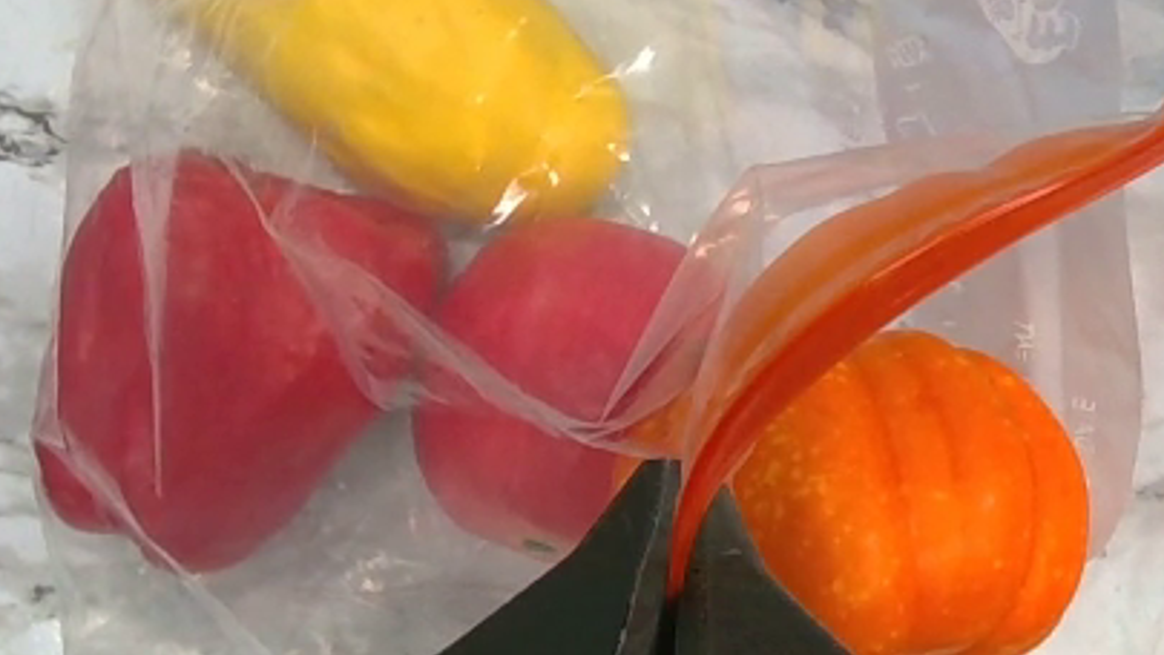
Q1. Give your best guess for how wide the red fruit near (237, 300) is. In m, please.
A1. I'd say 0.065 meters.

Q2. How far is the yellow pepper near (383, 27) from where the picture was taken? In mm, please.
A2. Its depth is about 244 millimeters.

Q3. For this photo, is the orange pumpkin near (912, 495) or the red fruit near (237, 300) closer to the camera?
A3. The orange pumpkin is nearer the lens.

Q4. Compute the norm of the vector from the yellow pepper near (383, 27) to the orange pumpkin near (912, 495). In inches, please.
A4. Around 6.3 inches.

